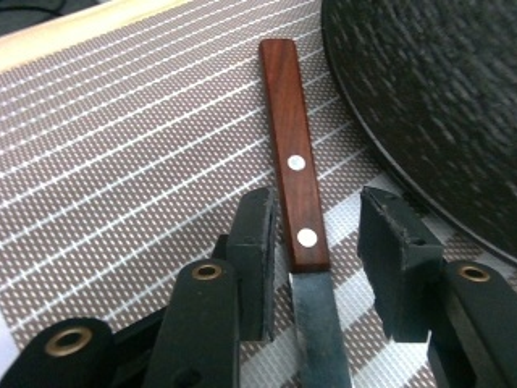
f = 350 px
The 3D distance between the black plate at [483, 84] and the knife at [323, 371] comes to 13 centimeters.
Of the riveted reddish-brown wooden handle at [291, 134] and the black plate at [483, 84], the more remote from the camera is the black plate.
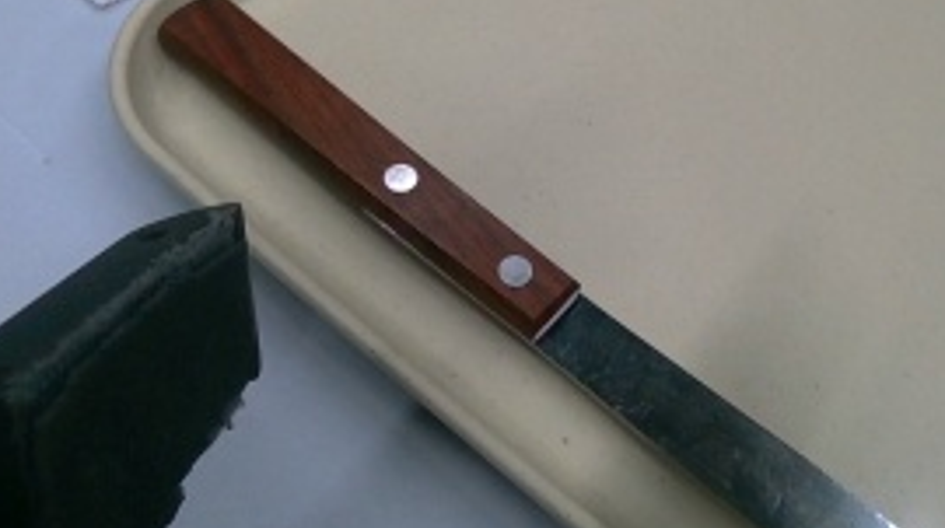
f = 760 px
The 3D distance between the beige tray at [782, 15] and the wooden handle at [460, 239] comes to 11 centimeters.
Of the beige tray at [782, 15] and the wooden handle at [460, 239], the more remote from the camera is the beige tray.
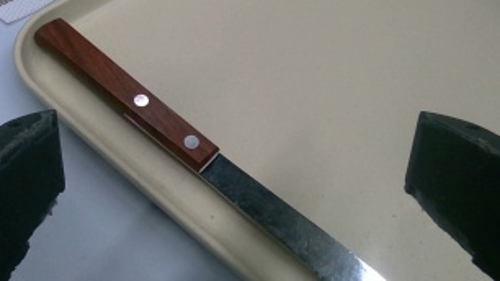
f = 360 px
The 3D distance between the beige tray at [321, 23] and the knife at [324, 255] comes to 14 centimeters.
Of the knife at [324, 255] and the beige tray at [321, 23], the more remote from the camera is the beige tray.
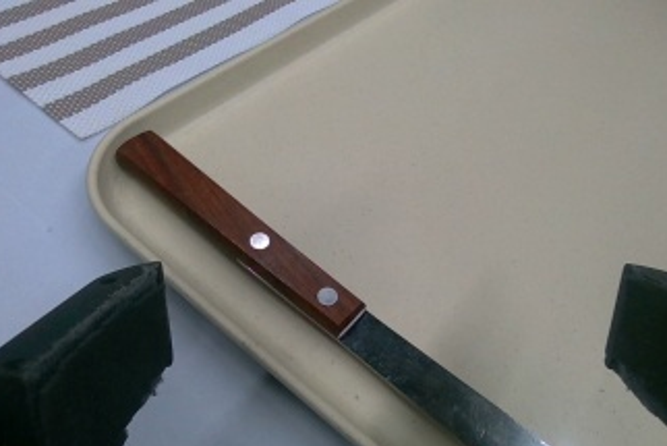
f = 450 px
The 3D distance between the beige tray at [485, 148] and the striped placemat at [94, 57] comes to 17 centimeters.
Of the wooden handle at [251, 243] and the beige tray at [485, 148], the more remote from the camera is the beige tray.
